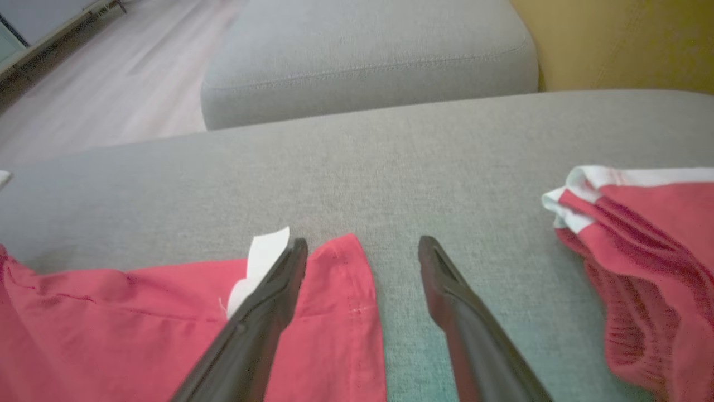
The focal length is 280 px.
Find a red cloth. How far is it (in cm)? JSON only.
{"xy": [636, 214], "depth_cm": 10.5}
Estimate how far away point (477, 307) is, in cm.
7.5
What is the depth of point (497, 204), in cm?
18.0
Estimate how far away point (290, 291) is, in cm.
8.6
